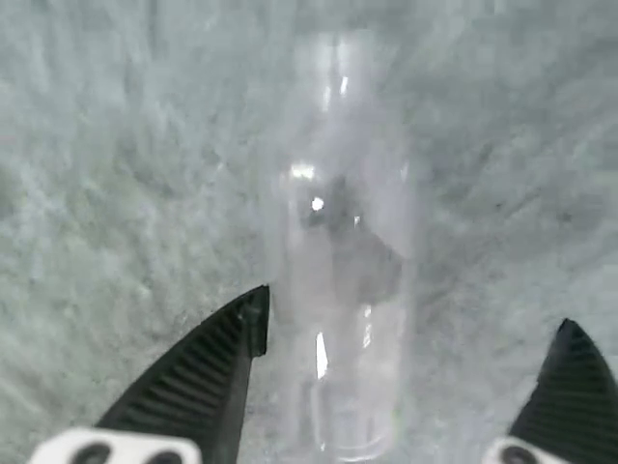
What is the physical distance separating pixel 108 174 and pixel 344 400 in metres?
0.119

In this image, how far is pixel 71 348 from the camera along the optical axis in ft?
0.534

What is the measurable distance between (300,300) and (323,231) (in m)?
0.028

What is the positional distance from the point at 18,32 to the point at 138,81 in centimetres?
3.4

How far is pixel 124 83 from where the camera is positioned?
0.407 ft

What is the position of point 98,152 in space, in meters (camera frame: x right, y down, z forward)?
(-0.066, -0.024, 0.132)

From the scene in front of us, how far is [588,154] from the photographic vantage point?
132 mm

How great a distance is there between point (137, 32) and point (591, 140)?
5.25 inches

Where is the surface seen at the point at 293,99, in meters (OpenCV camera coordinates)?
(-0.007, -0.038, 0.126)

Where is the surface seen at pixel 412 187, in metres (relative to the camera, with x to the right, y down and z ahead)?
(0.030, -0.014, 0.136)

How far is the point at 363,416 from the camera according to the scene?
176mm

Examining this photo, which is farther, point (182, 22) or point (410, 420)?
point (410, 420)

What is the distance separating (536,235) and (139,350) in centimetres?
14.6

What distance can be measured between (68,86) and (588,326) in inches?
7.43

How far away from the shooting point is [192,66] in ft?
0.400

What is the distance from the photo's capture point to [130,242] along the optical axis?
0.145 metres

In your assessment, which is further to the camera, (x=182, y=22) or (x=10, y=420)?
(x=10, y=420)

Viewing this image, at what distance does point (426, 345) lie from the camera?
0.529ft

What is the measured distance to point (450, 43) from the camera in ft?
0.391

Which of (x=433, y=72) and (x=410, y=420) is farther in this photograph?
(x=410, y=420)

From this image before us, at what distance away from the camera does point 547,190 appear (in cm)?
13.7
